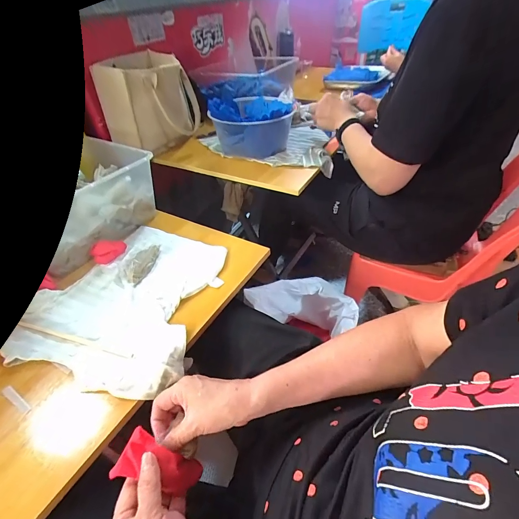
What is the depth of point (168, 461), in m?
0.31
